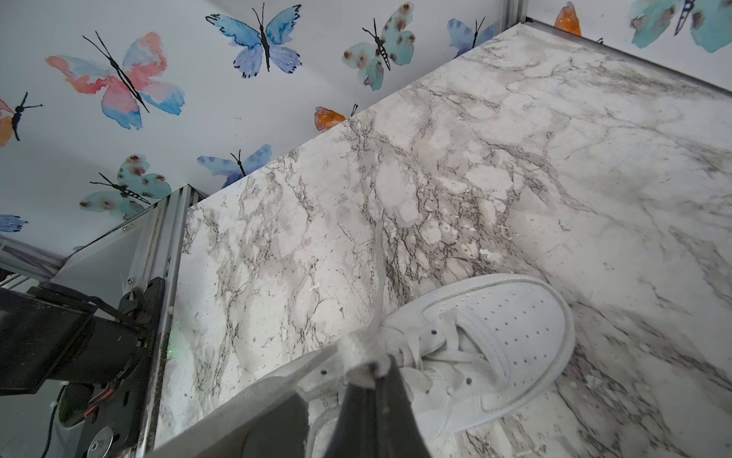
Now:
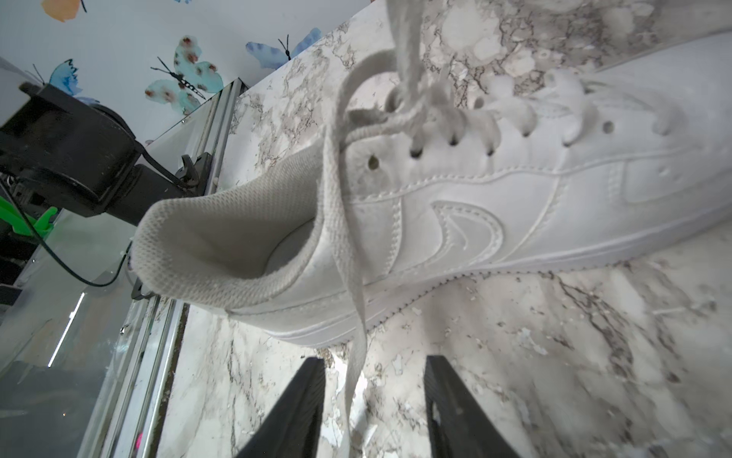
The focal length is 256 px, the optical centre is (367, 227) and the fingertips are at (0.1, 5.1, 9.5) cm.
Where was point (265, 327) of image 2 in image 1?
out of view
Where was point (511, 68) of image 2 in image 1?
[426, 235]
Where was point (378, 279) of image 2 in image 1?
out of view
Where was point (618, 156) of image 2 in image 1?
[476, 394]
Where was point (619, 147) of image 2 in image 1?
[475, 390]
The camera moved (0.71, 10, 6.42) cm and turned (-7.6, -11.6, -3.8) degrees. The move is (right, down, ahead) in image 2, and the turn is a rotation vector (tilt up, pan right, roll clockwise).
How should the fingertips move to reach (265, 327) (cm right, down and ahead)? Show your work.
Match in image 1: out of view, so can't triangulate
Depth by eye ≈ 12.3 cm
Right of the camera ≈ -4.9 cm
Down from the camera ≈ 4.5 cm
Offset = (right, down, depth) − fingertips = (-4.9, 4.5, 12.3) − (0.1, 5.1, 9.5) = (-5.0, -0.6, 2.8) cm
Between the fingers? no
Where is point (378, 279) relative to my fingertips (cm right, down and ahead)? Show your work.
Match in image 1: out of view, so can't triangulate
Depth by eye ≈ 10.4 cm
Right of the camera = (x − centre x) × depth ÷ focal length = (378 − 367) × 10.4 ÷ 256 = 0.4 cm
Down from the camera = (y − centre y) × depth ÷ focal length = (279 − 227) × 10.4 ÷ 256 = 2.1 cm
Offset = (right, down, depth) − fingertips = (0.4, 2.1, 10.4) − (0.1, 5.1, 9.5) = (0.3, -3.0, 0.9) cm
Between the fingers? no
